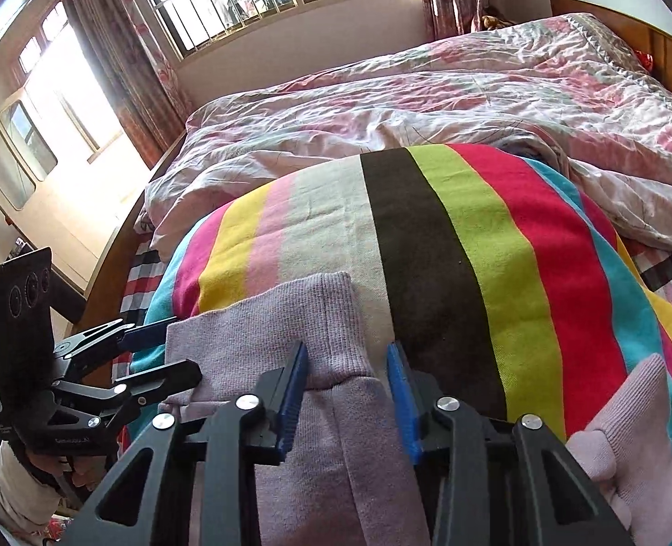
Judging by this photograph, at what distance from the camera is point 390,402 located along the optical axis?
0.10 meters

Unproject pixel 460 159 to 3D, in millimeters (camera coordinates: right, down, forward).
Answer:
(106, -98, 211)

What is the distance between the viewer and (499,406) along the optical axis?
95 mm

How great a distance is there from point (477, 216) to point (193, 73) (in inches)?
76.02

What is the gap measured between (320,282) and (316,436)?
0.07 metres

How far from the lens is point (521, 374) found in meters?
0.10

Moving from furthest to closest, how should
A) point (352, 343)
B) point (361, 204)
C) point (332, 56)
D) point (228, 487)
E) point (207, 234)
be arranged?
point (332, 56)
point (207, 234)
point (361, 204)
point (352, 343)
point (228, 487)

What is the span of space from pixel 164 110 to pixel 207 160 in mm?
1325

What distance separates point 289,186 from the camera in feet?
0.78

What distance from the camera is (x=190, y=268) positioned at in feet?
0.71

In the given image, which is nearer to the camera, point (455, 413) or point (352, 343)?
point (455, 413)

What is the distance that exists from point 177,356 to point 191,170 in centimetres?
54.7

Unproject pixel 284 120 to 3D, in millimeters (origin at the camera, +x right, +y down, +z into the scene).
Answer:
(-152, -446, 730)

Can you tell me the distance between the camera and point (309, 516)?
7.8 centimetres

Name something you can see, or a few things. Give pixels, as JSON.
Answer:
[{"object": "window", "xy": [261, 6]}]

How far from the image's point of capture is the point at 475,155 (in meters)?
0.21

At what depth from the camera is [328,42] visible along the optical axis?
1.24 m

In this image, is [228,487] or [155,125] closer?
[228,487]
